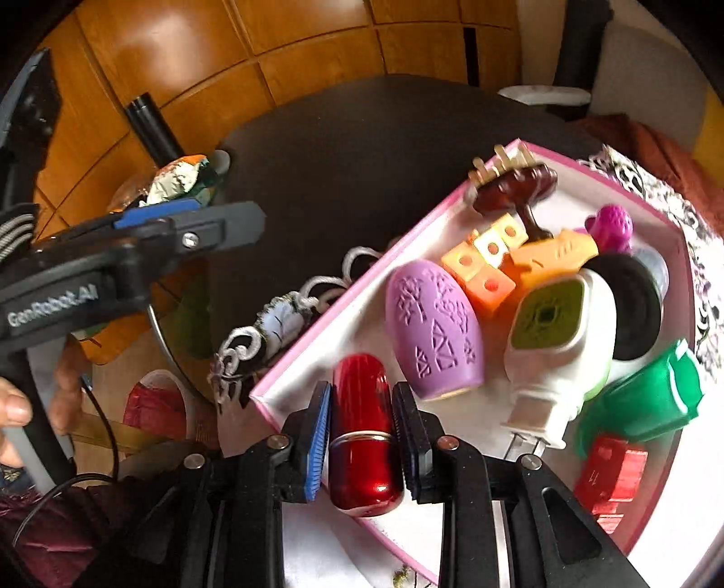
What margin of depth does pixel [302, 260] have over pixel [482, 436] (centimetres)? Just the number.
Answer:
8.9
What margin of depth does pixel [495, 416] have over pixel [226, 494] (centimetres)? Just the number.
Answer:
5.4
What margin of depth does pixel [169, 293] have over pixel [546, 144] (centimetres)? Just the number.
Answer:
52.1
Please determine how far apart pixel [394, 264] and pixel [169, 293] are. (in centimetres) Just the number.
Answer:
88.6
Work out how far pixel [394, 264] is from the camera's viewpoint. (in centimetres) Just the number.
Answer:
15.0
